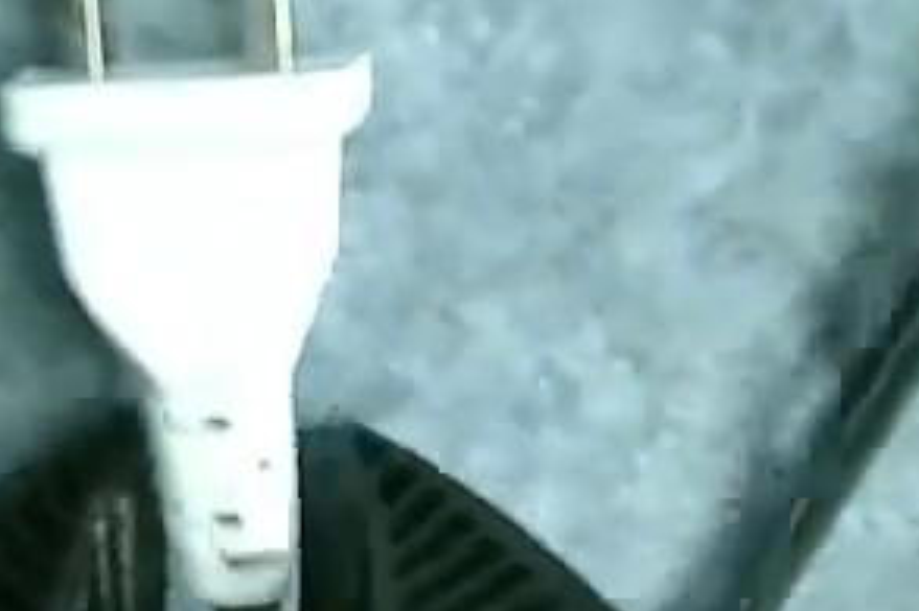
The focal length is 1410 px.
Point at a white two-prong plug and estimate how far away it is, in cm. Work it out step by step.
Pixel: (192, 180)
Edge pixels: (44, 182), (338, 229)
Span in the image = √((338 − 44)² + (229 − 182)²) = 298 px
Physical span ≈ 2.0 cm
Distance = focal length × physical span ÷ span in the image = 1410 × 2.0 ÷ 298 = 9.5 cm
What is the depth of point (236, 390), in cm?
10.2
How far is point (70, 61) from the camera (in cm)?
10.1
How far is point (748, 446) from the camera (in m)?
0.12
